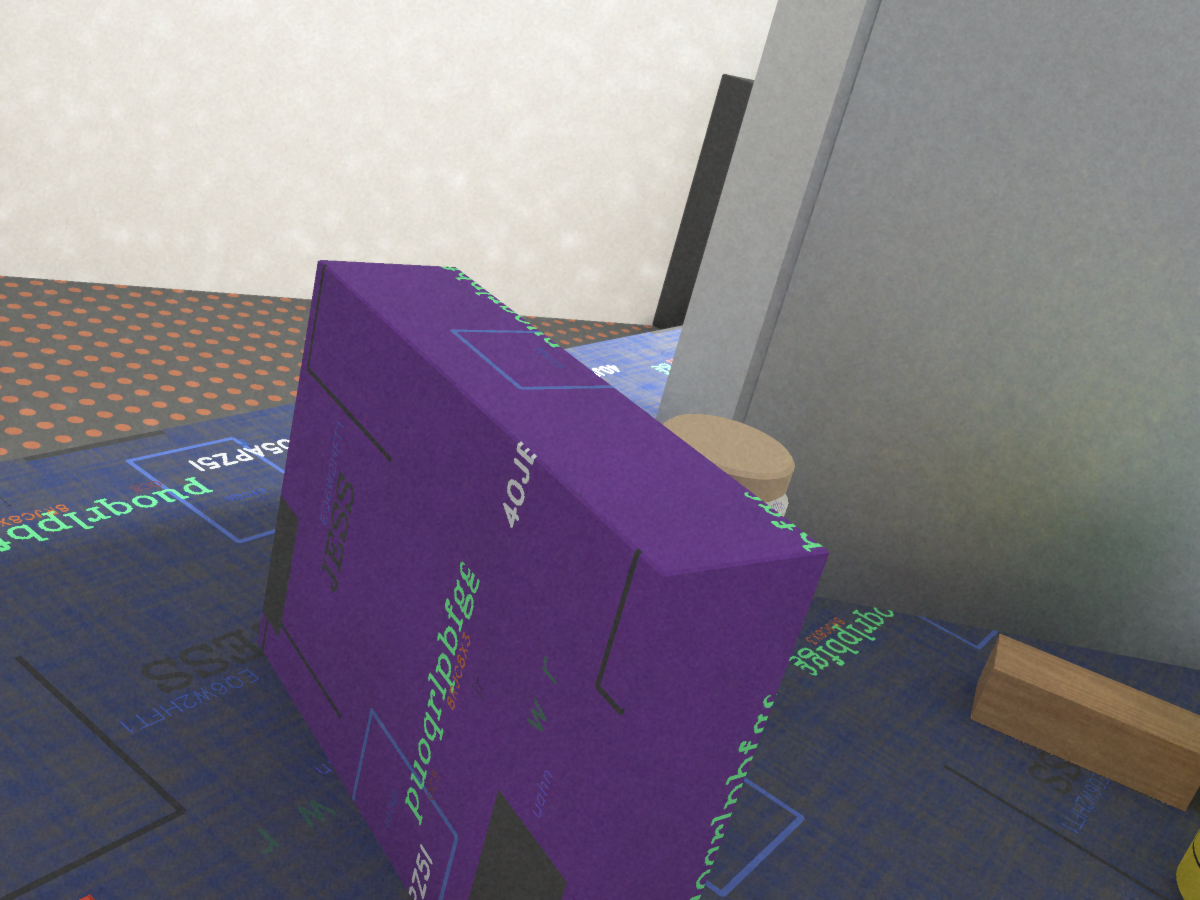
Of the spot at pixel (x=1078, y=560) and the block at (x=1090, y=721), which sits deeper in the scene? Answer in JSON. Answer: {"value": "spot at pixel (x=1078, y=560)"}
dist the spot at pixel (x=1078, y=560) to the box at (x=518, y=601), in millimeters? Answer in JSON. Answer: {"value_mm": 434}
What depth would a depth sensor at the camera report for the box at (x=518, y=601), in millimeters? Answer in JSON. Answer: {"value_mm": 329}
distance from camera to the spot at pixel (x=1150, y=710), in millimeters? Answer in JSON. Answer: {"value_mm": 566}
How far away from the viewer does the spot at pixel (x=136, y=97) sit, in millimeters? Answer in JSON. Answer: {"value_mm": 2568}
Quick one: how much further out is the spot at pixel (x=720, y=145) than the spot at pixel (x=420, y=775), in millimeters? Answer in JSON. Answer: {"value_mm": 2862}
